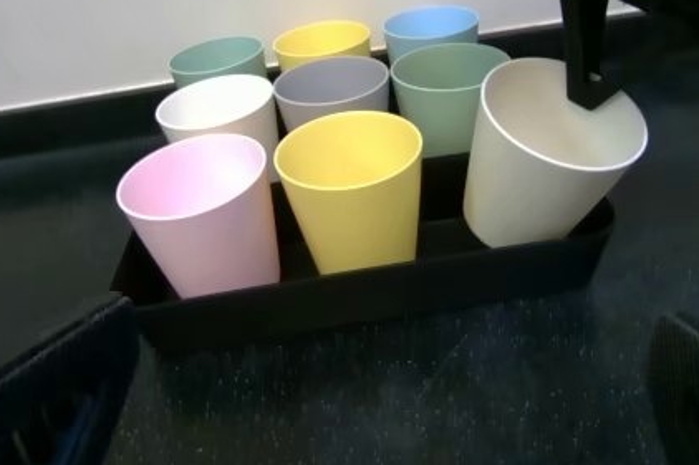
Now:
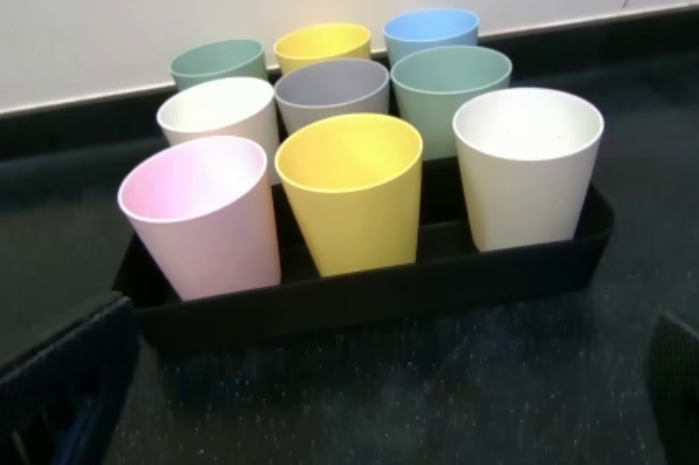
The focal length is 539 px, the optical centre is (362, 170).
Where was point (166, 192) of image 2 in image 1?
[165, 190]
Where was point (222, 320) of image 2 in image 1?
[221, 318]
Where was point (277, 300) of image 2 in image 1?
[276, 298]
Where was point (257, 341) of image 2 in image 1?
[256, 339]
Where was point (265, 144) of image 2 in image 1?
[264, 142]
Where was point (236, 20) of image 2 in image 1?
[235, 18]
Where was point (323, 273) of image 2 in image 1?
[322, 271]
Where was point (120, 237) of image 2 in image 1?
[118, 235]
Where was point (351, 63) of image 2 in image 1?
[351, 61]
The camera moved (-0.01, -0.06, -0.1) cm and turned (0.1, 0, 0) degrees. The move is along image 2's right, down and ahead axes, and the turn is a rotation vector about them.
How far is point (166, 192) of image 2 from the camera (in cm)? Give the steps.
In image 1: (165, 190)
Lens distortion: small
With the camera's turn undone = (165, 190) rotated by (-0.1, 0, 0) degrees = (165, 191)
Shift in x = 165 - 166 = -1 px, too small to triangulate
Depth by eye ≈ 28.8 cm
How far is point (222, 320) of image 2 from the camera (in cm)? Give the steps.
In image 1: (221, 318)
Lens distortion: small
With the camera's turn undone = (221, 318) rotated by (-0.1, 0, 0) degrees = (221, 319)
Shift in x = 221 - 222 = -1 px, too small to triangulate
Depth by eye ≈ 27.3 cm
